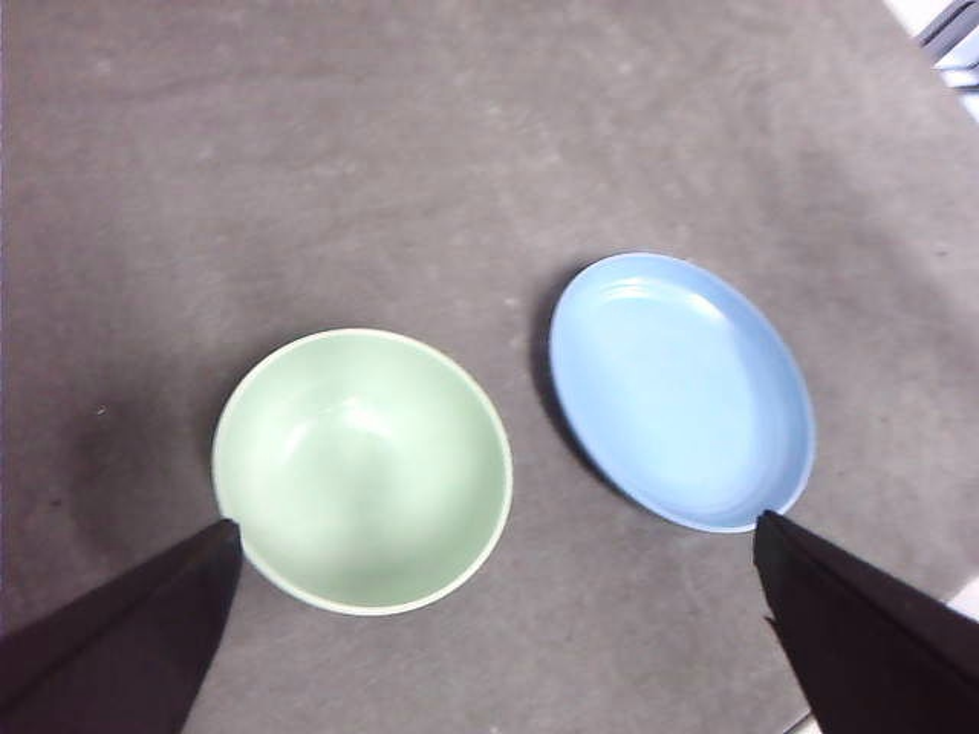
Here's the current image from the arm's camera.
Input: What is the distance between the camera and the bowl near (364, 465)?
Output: In this image, the depth of the bowl near (364, 465) is roughly 37.5 cm.
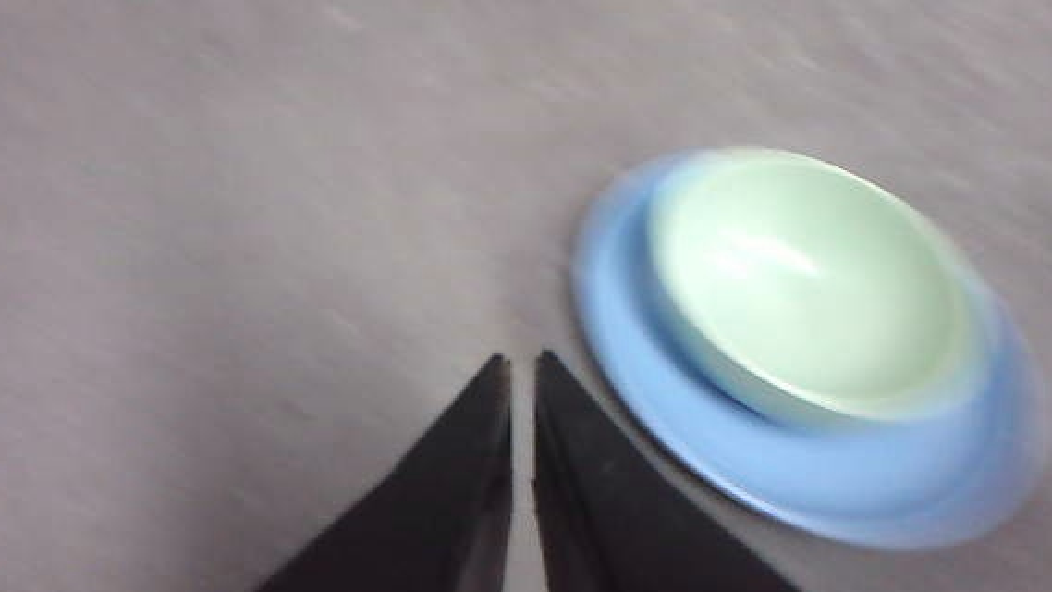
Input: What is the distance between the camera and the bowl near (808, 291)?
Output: In this image, the depth of the bowl near (808, 291) is roughly 42.2 cm.
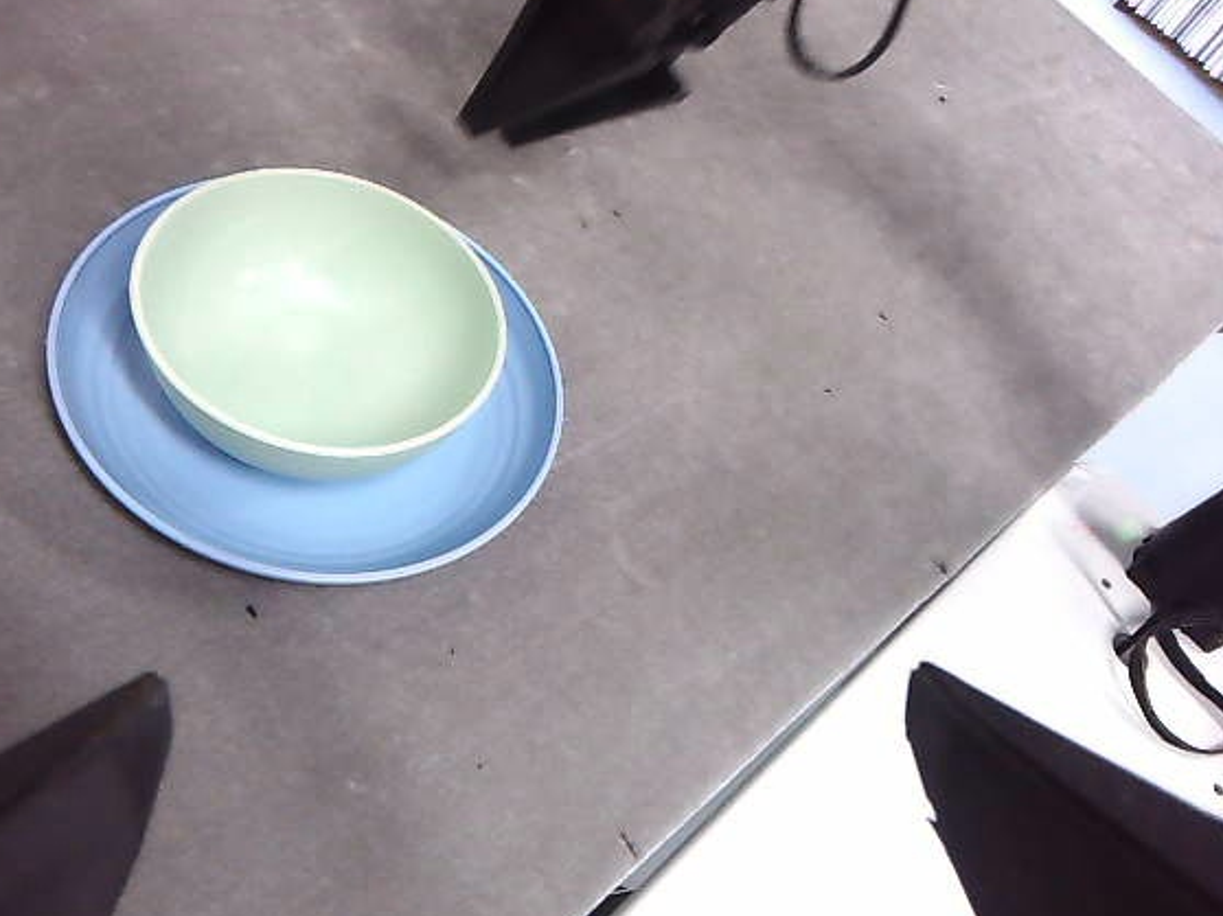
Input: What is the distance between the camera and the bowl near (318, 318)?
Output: In this image, the depth of the bowl near (318, 318) is roughly 43.5 cm.
